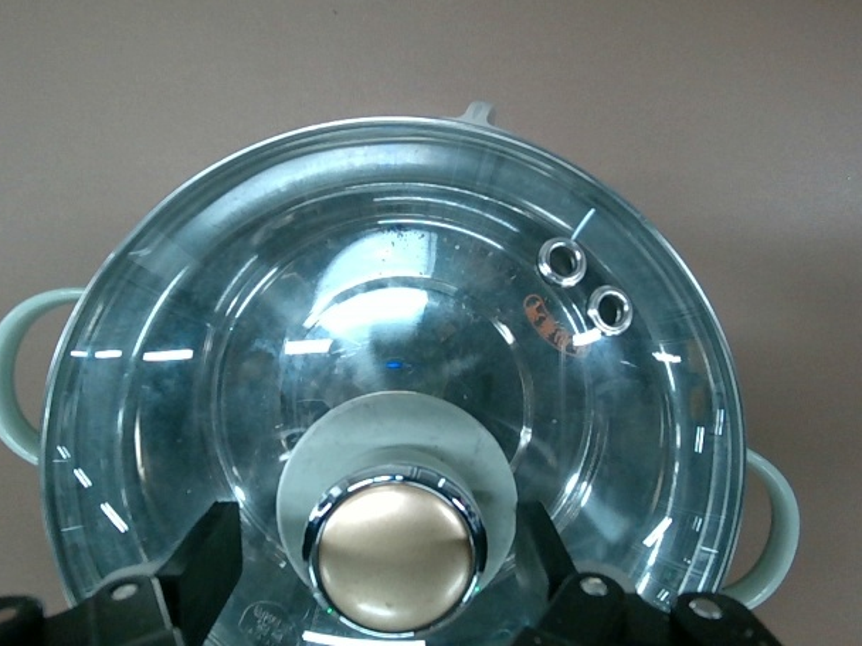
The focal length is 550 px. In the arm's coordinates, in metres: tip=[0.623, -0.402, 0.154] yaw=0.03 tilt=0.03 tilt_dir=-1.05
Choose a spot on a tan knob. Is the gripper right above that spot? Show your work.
Tan knob: pixel (390, 556)
Where the gripper would land: (378, 519)
Offset right in the image ≈ 0.005 m
Offset up in the image ≈ 0.009 m (as if seen from straight overhead; perspective puts the point's pixel below the landing spot)
Image right, in the arm's axes = (cos(yaw), sin(yaw)) = (cos(0.03), sin(0.03)) = (1.000, 0.030)
Image up, in the arm's axes = (-sin(yaw), cos(yaw)) = (-0.030, 1.000)
Move = offset right * image right + offset up * image up = 0.005 * (1.000, 0.030) + 0.009 * (-0.030, 1.000) = (0.005, 0.009) m
Goal = tip + move = (0.623, -0.402) + (0.005, 0.009) = (0.628, -0.393) m
Distance to move = sqrt(0.005^2 + 0.009^2) = 0.010 m
Lined up (within 0.02 m)? 0.010 < 0.02, so yes
